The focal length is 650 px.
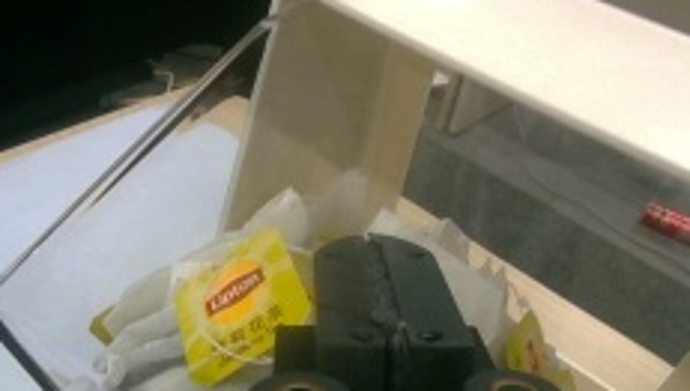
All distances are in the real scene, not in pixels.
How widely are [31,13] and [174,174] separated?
1310mm

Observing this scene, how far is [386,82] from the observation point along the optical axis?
0.205 m

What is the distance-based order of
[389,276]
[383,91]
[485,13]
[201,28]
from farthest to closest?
[201,28] → [383,91] → [485,13] → [389,276]

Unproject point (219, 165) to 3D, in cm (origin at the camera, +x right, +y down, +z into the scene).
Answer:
(-3.3, -0.8, 16.8)

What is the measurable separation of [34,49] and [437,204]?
1344 millimetres

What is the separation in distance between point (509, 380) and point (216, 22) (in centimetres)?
170.9

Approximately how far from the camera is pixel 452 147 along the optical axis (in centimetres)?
19.6

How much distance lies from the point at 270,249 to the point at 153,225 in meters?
0.033

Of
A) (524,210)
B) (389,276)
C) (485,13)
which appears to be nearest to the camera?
(389,276)

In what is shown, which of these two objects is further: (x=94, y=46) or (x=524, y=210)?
(x=94, y=46)

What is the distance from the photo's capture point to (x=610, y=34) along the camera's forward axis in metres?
0.158

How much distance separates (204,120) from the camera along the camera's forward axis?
0.515ft

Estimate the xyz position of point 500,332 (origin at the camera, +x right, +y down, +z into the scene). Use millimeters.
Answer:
(37, 33, 154)

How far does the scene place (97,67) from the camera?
1.484m

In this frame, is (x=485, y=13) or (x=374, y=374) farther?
(x=485, y=13)

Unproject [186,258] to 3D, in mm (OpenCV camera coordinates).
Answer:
(-37, 15, 149)

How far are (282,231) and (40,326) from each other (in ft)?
0.191

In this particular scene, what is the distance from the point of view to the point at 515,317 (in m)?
0.169

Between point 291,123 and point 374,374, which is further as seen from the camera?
point 291,123

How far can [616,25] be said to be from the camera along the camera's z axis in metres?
0.163

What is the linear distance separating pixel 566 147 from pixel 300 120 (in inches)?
2.72

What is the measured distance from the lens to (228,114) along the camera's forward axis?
0.163 m

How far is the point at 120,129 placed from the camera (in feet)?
1.708
